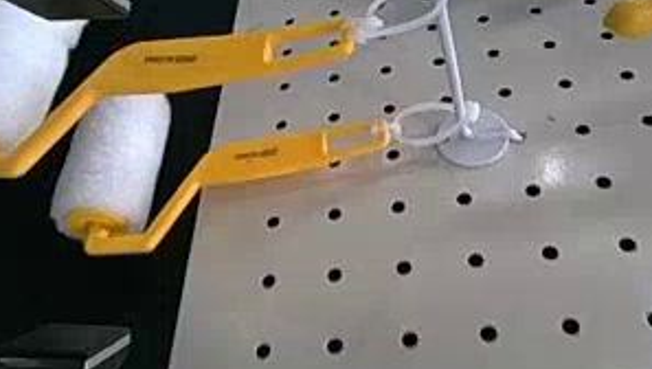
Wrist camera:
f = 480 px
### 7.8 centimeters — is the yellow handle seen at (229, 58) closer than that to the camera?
no

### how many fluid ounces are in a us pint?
there are 16 us fluid ounces in a us pint.

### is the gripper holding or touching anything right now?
no, the dark jaws at the left edge don't appear to be gripping anything.

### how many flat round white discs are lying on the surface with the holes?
there's one flat round white disc.

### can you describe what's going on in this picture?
two paint rollers with fuzzy white covers are hanging by their handles from white loops on a small stand. the stand sits on a pale surface dotted with rows of dark holes, with a dark area off to the left. part of another rounded yellow thing pokes in at the top right corner.

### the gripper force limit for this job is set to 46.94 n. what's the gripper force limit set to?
the gripper force limit is 46.94 n.

